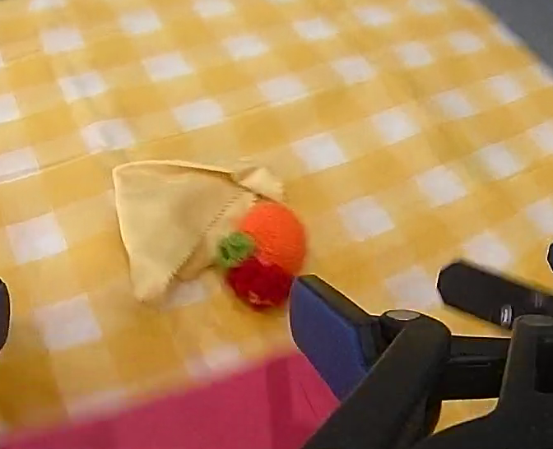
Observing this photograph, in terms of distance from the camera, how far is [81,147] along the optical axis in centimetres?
34.7

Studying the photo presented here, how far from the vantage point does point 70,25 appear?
40.8 cm

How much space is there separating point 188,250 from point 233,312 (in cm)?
3.9

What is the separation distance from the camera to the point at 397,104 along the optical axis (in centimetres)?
40.9

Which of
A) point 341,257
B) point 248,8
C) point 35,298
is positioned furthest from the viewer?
point 248,8

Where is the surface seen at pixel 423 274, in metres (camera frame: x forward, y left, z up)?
(0.337, -0.083, -0.029)

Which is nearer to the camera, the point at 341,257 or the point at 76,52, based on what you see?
the point at 341,257

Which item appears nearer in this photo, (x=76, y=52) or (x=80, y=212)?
(x=80, y=212)

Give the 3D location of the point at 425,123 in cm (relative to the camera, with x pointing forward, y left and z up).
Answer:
(40.4, -10.2, 6.5)

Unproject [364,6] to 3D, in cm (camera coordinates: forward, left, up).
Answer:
(47.1, -7.5, 17.1)

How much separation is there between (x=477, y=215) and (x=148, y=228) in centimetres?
19.7

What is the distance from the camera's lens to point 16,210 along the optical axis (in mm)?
315

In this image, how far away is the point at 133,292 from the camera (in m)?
0.30

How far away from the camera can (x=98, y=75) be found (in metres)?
0.38

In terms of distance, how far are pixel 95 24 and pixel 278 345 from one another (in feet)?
0.88

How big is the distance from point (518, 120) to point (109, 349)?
12.58 inches

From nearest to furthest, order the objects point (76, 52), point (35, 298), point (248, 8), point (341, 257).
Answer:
point (35, 298) < point (341, 257) < point (76, 52) < point (248, 8)

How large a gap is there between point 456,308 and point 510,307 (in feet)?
0.11

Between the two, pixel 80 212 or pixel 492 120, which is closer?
pixel 80 212

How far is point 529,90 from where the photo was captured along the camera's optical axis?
1.462 ft

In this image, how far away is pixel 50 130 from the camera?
35.2 centimetres

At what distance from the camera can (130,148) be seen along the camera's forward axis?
0.35 metres

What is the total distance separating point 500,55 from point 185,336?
341mm
